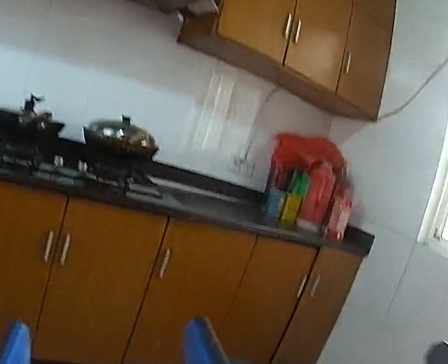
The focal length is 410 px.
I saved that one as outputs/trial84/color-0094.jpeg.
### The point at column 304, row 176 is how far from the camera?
2.19 meters

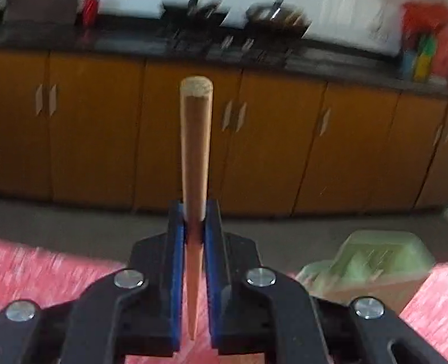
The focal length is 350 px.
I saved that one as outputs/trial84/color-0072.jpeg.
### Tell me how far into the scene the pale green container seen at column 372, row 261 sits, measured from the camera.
0.35 meters

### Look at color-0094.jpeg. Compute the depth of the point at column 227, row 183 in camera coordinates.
2.21 meters

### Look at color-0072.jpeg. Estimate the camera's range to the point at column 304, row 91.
1.39 meters

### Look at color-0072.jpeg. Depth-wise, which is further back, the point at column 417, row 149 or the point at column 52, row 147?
the point at column 417, row 149

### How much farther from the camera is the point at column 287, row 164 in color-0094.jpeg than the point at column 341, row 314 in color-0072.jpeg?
2.15 meters

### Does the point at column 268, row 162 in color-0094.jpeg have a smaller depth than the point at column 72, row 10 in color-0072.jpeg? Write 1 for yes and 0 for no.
0

